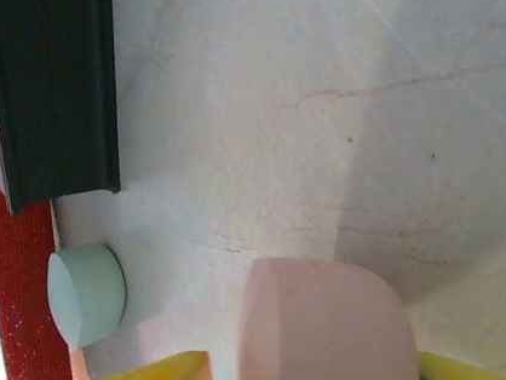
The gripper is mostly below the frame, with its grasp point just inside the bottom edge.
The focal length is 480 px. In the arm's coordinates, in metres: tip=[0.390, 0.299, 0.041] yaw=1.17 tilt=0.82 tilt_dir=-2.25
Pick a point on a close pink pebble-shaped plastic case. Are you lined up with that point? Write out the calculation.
Close pink pebble-shaped plastic case: at (327, 372)
Going straight down, the gripper lands at: (307, 377)
Error right in the picture ~ 0.016 m
Error up in the picture ~ 0.014 m
Picture right, in the arm's axes = (cos(yaw), sin(yaw)) = (cos(1.17), sin(1.17)) = (0.390, 0.921)
Picture up, in the arm's axes = (-sin(yaw), cos(yaw)) = (-0.921, 0.390)
Move = error right * picture right + error up * picture up = 0.016 * (0.390, 0.921) + 0.014 * (-0.921, 0.390) = (-0.007, 0.020) m
Target = tip + move = (0.390, 0.299) + (-0.007, 0.020) = (0.383, 0.319) m
Length of the move = sqrt((-0.007)**2 + 0.020**2) = 0.021 m
Lined up (within 0.02 m)? 0.021 >= 0.02, so no
